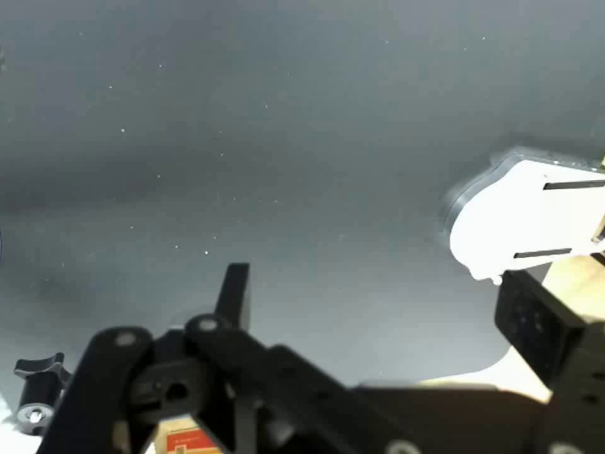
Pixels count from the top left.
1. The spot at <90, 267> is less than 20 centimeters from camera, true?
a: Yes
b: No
b: No
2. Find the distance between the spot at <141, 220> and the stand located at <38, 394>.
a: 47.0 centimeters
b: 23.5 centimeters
b: 23.5 centimeters
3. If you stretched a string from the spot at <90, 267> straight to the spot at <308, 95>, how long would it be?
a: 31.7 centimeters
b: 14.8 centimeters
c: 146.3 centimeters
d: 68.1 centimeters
a: 31.7 centimeters
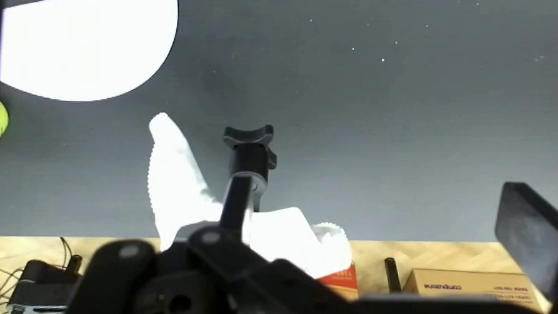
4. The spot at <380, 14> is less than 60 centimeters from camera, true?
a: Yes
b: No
a: Yes
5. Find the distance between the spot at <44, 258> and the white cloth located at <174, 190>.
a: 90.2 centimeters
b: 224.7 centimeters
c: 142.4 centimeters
b: 224.7 centimeters
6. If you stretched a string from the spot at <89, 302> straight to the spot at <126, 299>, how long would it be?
0.7 centimeters
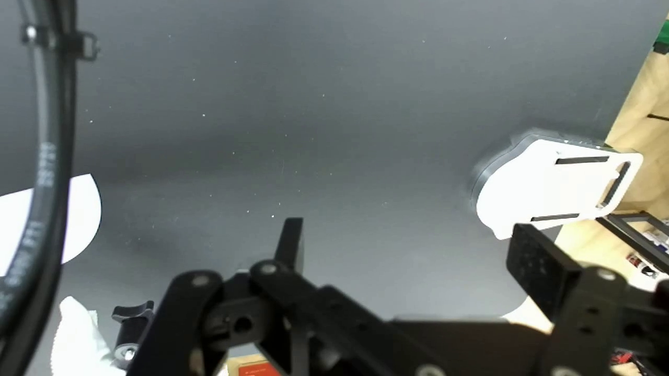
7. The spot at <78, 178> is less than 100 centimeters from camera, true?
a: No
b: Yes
b: Yes
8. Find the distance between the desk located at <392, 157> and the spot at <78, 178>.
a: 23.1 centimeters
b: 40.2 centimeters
b: 40.2 centimeters
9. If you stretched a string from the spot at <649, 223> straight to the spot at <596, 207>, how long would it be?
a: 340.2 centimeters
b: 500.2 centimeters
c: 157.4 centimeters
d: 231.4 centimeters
c: 157.4 centimeters
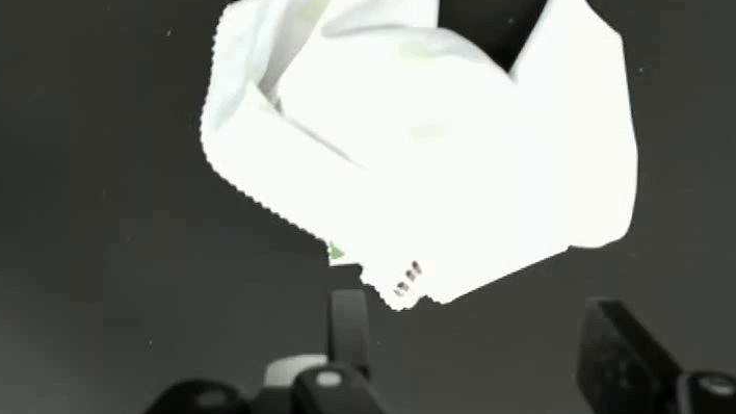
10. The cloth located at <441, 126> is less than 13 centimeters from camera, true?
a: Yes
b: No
b: No
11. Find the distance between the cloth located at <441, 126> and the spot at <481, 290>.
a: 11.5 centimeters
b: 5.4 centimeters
a: 11.5 centimeters
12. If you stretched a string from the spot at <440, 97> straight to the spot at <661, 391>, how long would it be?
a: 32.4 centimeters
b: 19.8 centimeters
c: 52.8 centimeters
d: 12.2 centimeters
d: 12.2 centimeters
